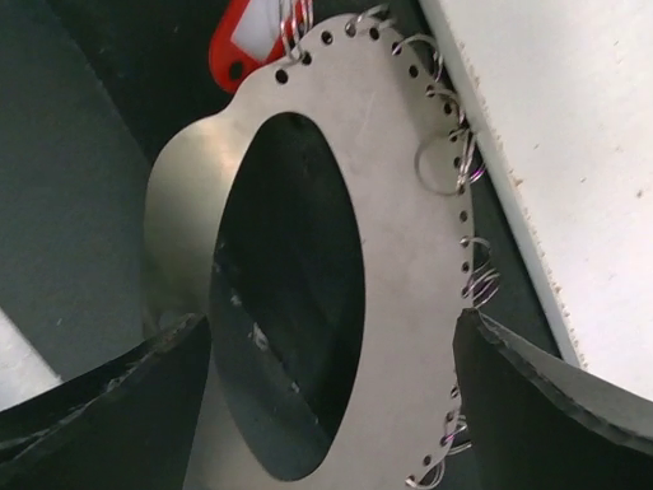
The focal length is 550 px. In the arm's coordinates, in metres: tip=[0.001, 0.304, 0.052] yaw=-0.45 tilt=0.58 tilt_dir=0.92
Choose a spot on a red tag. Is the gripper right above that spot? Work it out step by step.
Red tag: pixel (245, 45)
Where the gripper would land: (315, 273)
Offset right in the picture ≈ -0.020 m
Offset up in the picture ≈ 0.073 m
Picture right, in the arm's axes = (cos(yaw), sin(yaw)) = (cos(-0.45), sin(-0.45)) = (0.900, -0.435)
Picture up, in the arm's axes = (-sin(yaw), cos(yaw)) = (0.435, 0.900)
Move = offset right · picture right + offset up · picture up = -0.020 · (0.900, -0.435) + 0.073 · (0.435, 0.900) = (0.014, 0.074) m
New position = tip + move = (0.001, 0.304) + (0.014, 0.074) = (0.015, 0.378) m
Length of the move = √(0.014² + 0.074²) = 0.075 m
Lined up (within 0.02 m)? 0.075 ≥ 0.02, so no
